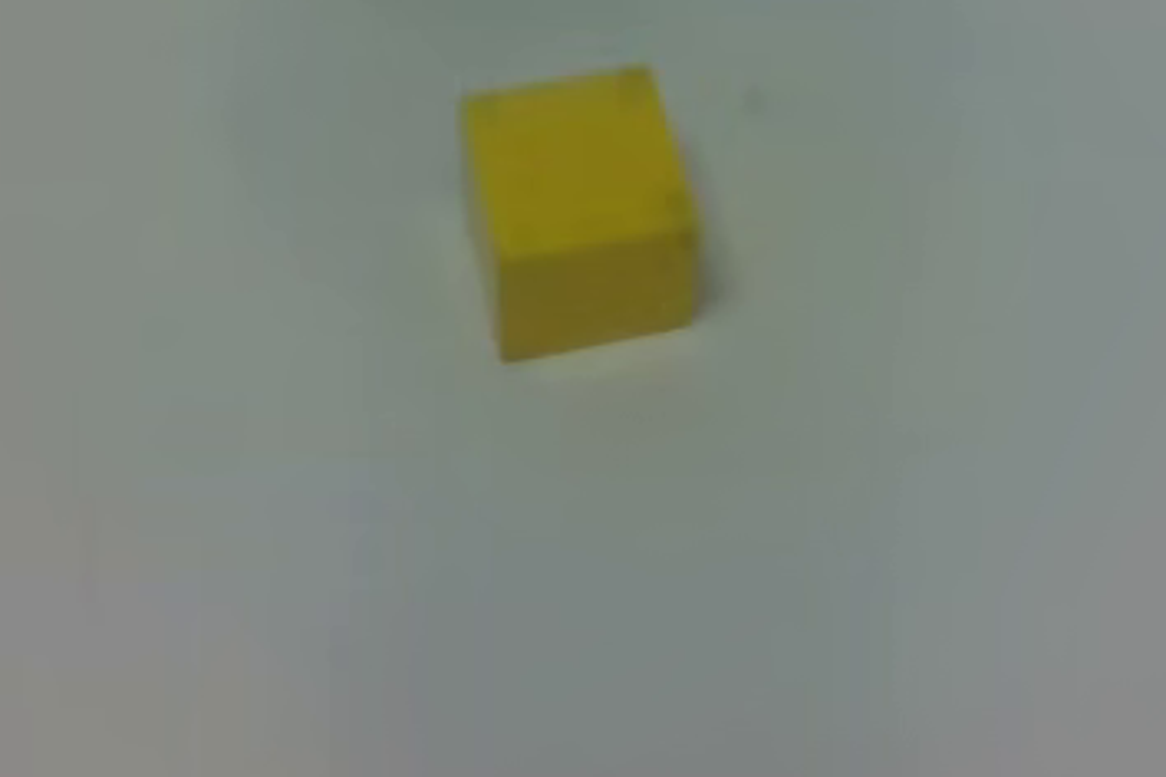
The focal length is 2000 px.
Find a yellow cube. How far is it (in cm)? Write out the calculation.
Location: (581, 209)
Opposite edges: (561, 81), (610, 340)
Size in the image = √((610 - 561)² + (340 - 81)²) = 264 px
True size ≈ 5.5 cm
Depth = focal length · true size / size in the image = 2000 · 5.5 / 264 = 41.7 cm
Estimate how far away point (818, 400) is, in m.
0.41
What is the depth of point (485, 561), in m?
0.39
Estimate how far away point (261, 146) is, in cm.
45.3
